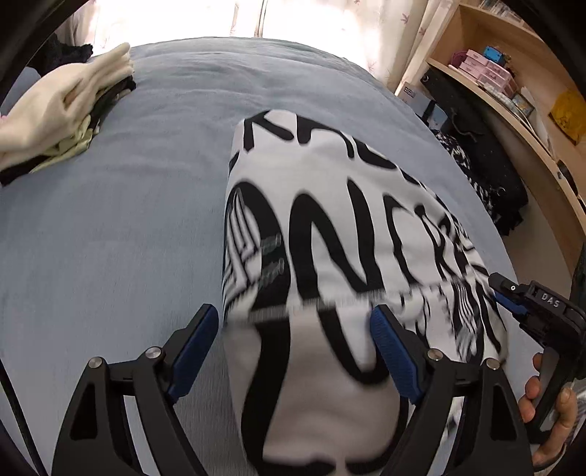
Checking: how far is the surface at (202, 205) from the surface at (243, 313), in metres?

About 0.149m, straight-line.

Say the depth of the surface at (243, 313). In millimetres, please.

The depth is 107mm.

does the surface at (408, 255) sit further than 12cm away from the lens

Yes.

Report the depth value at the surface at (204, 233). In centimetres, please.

It's 20.1cm away.

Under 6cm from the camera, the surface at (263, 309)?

No.

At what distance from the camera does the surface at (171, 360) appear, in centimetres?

I'd say 6.8cm.

